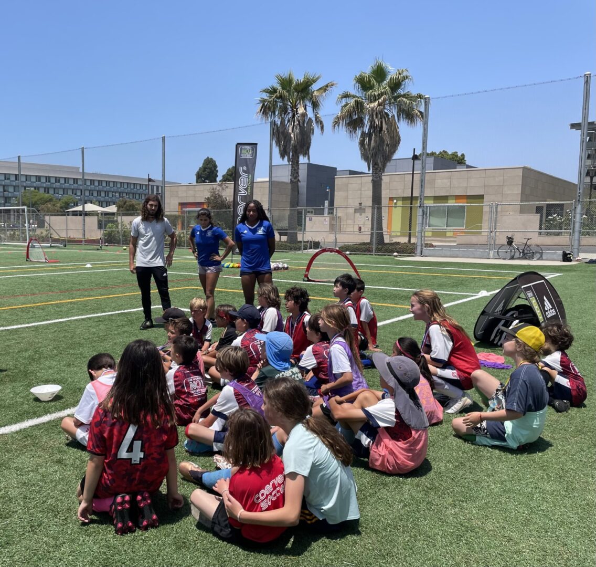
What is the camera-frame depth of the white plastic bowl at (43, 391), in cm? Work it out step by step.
Edges: (29, 391), (61, 388)
True size across the view ≈ 29.0 cm
Size in pixels = √((61 - 29)² + (391 - 388)²) = 32 px
Focal length ≈ 510 px
Depth = focal length · true size / size in pixels = 510 · 29.0 / 32 = 462.2 cm
